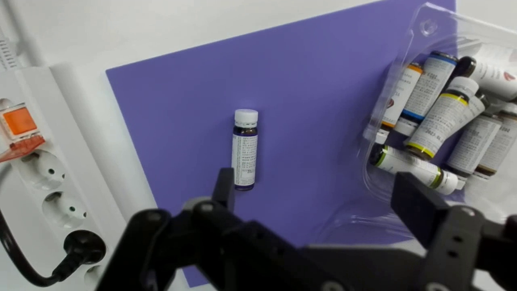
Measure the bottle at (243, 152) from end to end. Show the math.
True size: about 8.1 cm
Edges: (242, 190), (246, 109)
Size in the image = sqrt((246 - 242)^2 + (190 - 109)^2) = 81 px
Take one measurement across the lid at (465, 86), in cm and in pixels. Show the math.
True size: about 2.4 cm
Edges: (451, 81), (477, 91)
Size in the image = sqrt((477 - 451)^2 + (91 - 81)^2) = 28 px
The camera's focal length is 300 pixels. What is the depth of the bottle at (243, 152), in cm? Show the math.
Depth = focal length * true size / size in the image = 300 * 8.1 / 81 = 30.0 cm
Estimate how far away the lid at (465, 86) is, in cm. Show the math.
Depth = focal length * true size / size in the image = 300 * 2.4 / 28 = 25.7 cm
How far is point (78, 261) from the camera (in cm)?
28.5
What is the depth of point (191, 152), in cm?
30.2
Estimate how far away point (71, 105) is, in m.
0.29
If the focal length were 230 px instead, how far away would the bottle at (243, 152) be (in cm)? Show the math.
Depth = focal length * true size / size in the image = 230 * 8.1 / 81 = 23.0 cm
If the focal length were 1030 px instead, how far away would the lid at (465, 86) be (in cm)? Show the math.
Depth = focal length * true size / size in the image = 1030 * 2.4 / 28 = 88.3 cm
